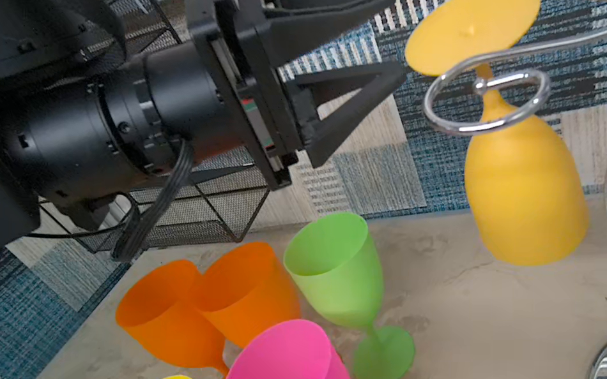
| est. distance the surface at (221, 22) to the surface at (452, 307) (millimetres) | 395 |
| straight-line distance the surface at (87, 279) to the surface at (282, 157) (millimetres) | 806 |
| real distance the surface at (599, 363) to the surface at (55, 46) (millimetres) | 444 |
| camera-to-surface at (282, 157) distance (millimetres) | 261 |
